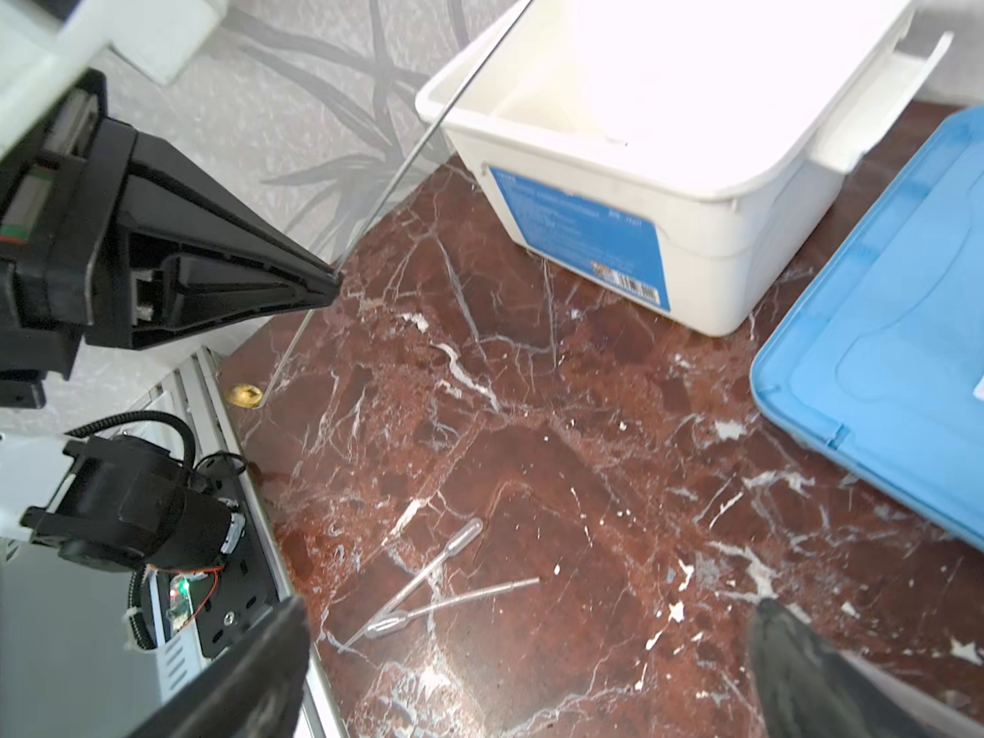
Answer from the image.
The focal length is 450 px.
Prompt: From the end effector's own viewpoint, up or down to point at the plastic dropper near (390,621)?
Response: down

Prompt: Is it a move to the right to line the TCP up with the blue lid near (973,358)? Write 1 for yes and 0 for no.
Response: 1

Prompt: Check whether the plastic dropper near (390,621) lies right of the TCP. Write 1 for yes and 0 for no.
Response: 0

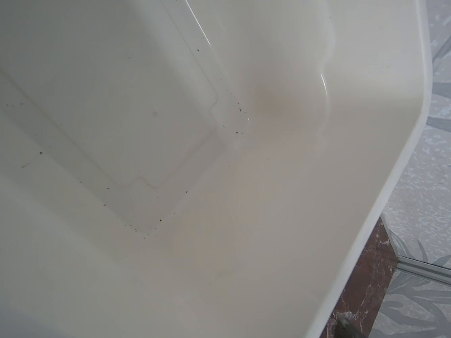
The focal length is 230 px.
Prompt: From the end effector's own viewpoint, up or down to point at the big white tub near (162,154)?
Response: up

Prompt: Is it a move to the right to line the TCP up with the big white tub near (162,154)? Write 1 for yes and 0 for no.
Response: 0

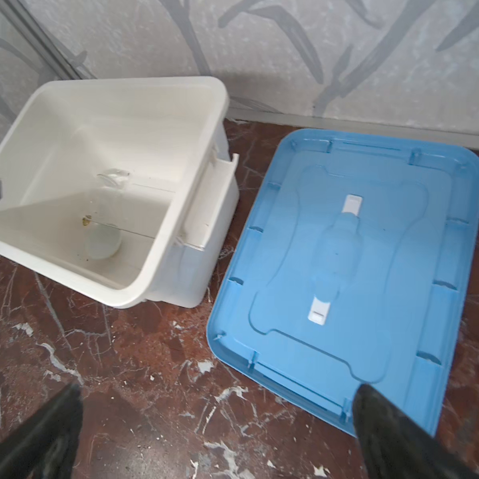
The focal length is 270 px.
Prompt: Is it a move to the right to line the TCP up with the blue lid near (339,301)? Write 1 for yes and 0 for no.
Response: 1

